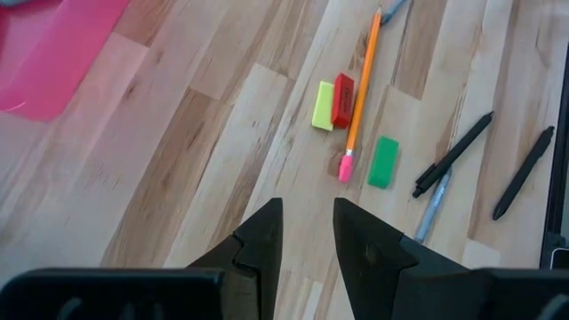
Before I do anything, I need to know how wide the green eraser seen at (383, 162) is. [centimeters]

2.3 cm

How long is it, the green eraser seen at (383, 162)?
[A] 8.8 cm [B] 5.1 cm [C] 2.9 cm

B

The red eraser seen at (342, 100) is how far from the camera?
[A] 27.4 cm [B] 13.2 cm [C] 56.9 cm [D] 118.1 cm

A

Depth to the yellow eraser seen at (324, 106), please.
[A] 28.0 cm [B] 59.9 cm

A

